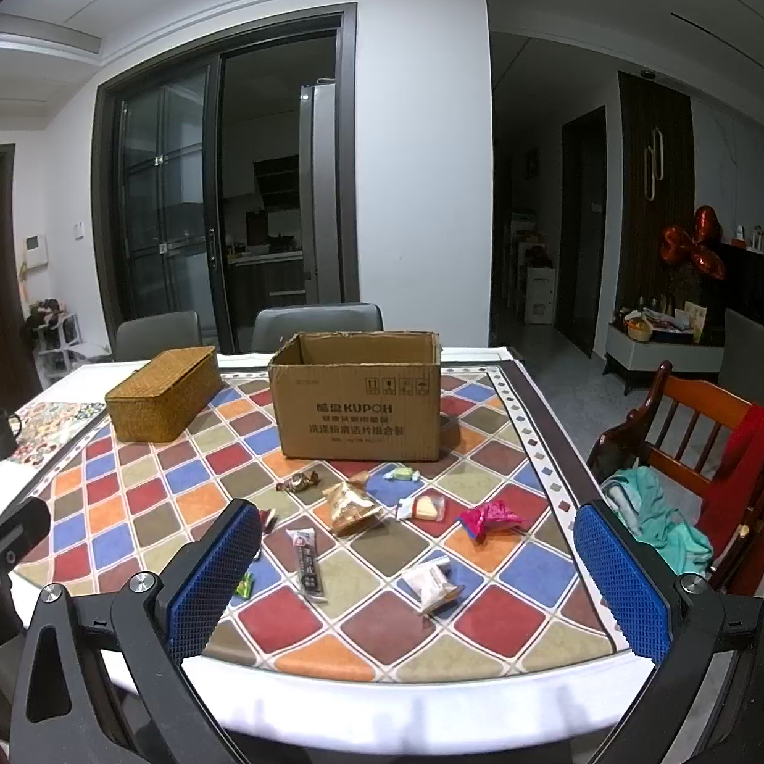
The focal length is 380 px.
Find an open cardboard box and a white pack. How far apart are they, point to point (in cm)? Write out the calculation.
Open cardboard box: pixel (357, 420), depth ≈ 49.9 cm
White pack: pixel (434, 587), depth ≈ 30.8 cm
Difference in the image plane ≈ 16.5 cm
Depth difference = 49.9 − 30.8 = 19.1 cm
Straight-line distance = √(difference in the image plane² + depth difference²) = √(16.5² + 19.1²) = 25.2 cm
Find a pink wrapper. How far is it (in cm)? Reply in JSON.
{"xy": [490, 517], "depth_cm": 38.8}
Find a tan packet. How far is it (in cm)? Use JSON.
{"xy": [354, 506], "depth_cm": 40.7}
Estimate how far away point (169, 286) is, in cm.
167.6
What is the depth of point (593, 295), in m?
2.795
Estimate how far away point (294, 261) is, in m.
3.369
